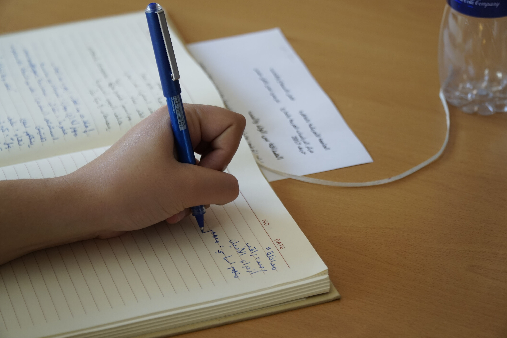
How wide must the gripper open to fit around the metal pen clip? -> 0.4 centimeters, roughly.
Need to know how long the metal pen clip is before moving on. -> Best guess, 4.3 centimeters.
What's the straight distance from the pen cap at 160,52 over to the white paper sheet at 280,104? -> It comes to 19.3 centimeters.
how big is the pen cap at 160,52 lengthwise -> I'd put the pen cap at 160,52 at 5.7 centimeters.
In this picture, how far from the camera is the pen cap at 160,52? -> I'd say 40.1 centimeters.
